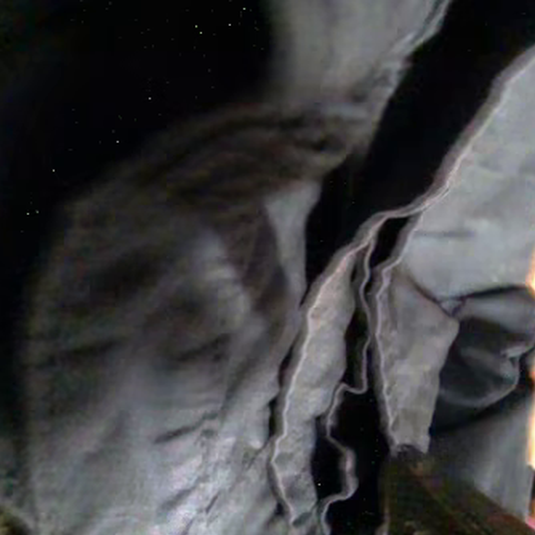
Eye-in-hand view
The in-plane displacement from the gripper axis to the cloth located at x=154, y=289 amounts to 1.2cm left and 2.9cm up.
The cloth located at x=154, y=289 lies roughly 3.6cm from the fingertips.
